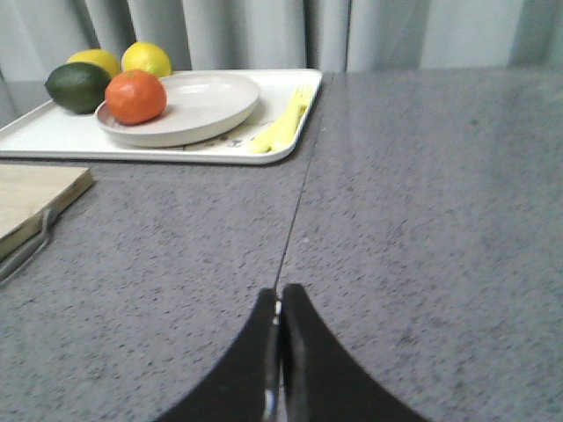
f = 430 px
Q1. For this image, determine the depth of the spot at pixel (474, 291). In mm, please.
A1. 278 mm

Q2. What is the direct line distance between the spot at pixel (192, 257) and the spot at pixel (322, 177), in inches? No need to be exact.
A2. 6 in

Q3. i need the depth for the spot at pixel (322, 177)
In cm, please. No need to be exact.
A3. 41 cm

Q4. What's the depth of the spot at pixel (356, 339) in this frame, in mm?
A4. 254 mm

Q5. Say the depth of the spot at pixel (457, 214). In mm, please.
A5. 347 mm

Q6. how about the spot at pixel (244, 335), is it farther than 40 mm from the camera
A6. yes

